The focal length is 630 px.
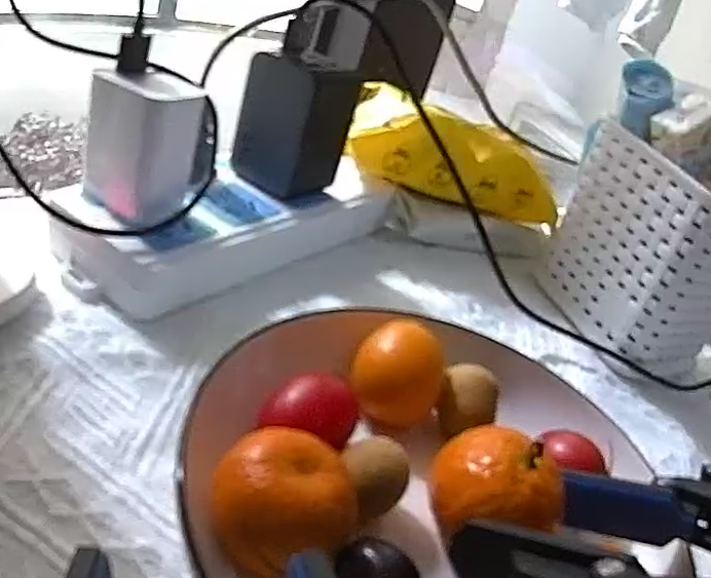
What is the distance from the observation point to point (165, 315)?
0.244 m

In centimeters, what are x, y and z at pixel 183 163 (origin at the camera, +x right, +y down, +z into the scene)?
(-6.7, -5.2, 24.4)

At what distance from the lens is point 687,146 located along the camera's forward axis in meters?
0.284

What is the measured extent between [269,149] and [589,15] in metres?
1.591

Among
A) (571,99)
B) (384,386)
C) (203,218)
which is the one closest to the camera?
(384,386)

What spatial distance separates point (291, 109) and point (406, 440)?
0.505 ft

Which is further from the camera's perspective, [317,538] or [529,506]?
[529,506]

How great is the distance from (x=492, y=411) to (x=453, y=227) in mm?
164

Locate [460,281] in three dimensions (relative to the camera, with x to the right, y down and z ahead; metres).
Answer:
(0.059, -0.005, 0.348)

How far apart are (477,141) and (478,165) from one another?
0.052 ft

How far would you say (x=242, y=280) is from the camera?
27.7cm

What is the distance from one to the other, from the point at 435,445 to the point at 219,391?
0.283 ft

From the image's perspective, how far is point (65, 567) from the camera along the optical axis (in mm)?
141

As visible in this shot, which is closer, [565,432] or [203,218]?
[565,432]

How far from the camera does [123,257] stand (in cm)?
22.7

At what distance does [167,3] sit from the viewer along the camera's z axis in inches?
65.92

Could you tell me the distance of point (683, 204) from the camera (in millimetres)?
289

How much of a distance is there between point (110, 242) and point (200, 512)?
0.420 ft

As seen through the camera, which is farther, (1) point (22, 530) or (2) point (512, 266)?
(2) point (512, 266)

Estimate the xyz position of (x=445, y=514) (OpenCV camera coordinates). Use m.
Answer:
(0.028, 0.062, 0.171)

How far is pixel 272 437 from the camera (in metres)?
0.156

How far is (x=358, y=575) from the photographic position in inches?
5.52

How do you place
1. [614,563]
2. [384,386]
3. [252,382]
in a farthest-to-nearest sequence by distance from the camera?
1. [384,386]
2. [252,382]
3. [614,563]
